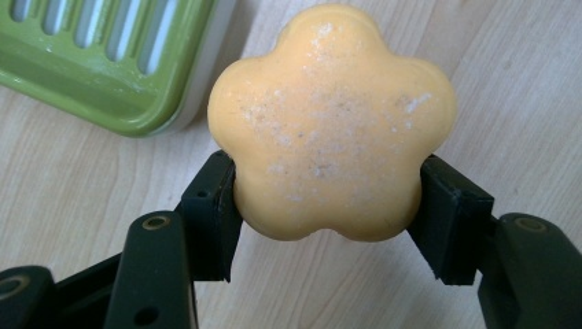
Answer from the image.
from the camera's view, the green soap dish at (111,58) is, relative to the flower-shaped orange soap at (332,111), on the left.
Vertical direction in the photo, the green soap dish at (111,58) to the flower-shaped orange soap at (332,111): down.
the depth move for the flower-shaped orange soap at (332,111) to reach the green soap dish at (111,58), relative to the camera, is farther
